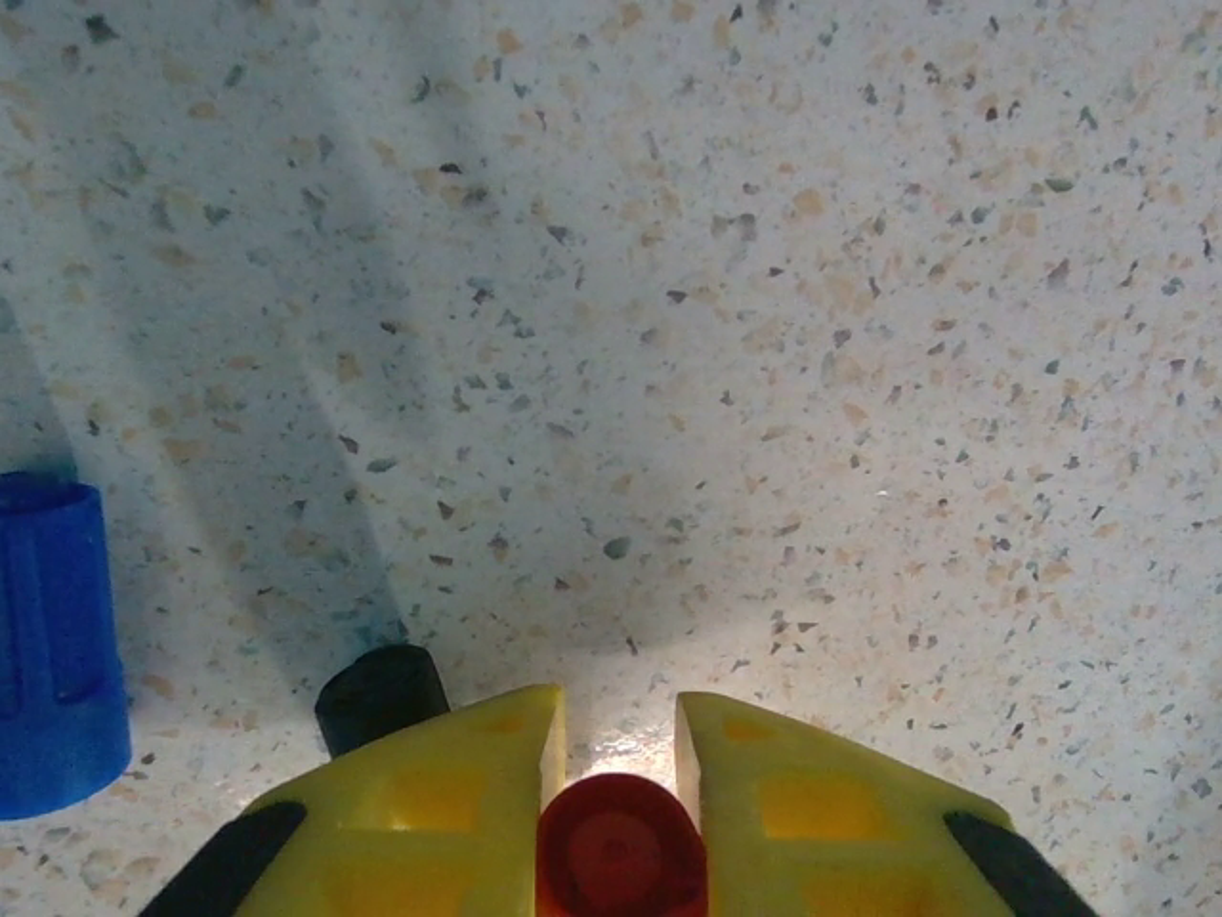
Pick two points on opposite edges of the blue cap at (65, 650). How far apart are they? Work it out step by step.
Real span ~ 3.4 cm
Edges: (65, 484), (65, 805)
Apparent span = 805 - 484 = 321 px
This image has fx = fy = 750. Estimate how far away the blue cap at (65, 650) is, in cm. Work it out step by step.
Depth = focal length * real span / apparent span = 750 * 3.4 / 321 = 7.9 cm
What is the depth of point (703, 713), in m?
0.08
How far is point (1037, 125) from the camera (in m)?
0.10
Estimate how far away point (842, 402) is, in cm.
10.0
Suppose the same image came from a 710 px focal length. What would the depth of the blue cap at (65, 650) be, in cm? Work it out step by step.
Depth = focal length * real span / apparent span = 710 * 3.4 / 321 = 7.5 cm
